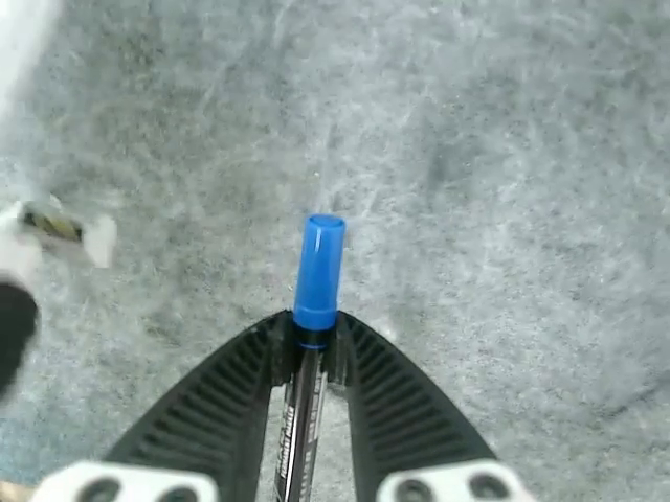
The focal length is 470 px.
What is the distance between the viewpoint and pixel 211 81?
18.1cm

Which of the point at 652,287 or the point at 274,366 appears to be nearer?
the point at 274,366

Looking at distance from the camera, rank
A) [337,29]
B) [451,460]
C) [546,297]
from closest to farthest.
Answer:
[451,460], [337,29], [546,297]

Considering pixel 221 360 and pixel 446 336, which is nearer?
pixel 221 360

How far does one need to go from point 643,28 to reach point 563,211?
7.3 centimetres

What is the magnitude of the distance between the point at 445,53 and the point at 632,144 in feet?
0.275

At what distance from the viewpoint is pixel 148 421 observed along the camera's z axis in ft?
0.288

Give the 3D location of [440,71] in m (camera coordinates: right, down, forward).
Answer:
(0.036, -0.068, 0.180)

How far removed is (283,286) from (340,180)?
0.053 m

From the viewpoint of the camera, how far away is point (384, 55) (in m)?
0.178

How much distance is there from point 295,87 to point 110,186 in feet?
0.282

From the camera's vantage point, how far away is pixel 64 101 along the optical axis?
0.184 meters

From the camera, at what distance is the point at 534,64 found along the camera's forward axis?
7.04 inches

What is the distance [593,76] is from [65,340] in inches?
9.79

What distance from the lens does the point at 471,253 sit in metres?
0.204

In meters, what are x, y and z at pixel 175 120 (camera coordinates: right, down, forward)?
(-0.066, -0.051, 0.185)

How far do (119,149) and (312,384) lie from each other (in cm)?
12.8

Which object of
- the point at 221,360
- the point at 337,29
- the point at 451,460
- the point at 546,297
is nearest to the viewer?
the point at 451,460

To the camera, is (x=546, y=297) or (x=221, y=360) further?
(x=546, y=297)

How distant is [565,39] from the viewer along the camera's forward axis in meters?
0.176

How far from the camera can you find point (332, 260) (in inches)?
4.81

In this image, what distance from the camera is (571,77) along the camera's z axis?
180mm

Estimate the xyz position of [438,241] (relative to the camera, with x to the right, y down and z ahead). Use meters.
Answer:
(0.040, -0.005, 0.202)
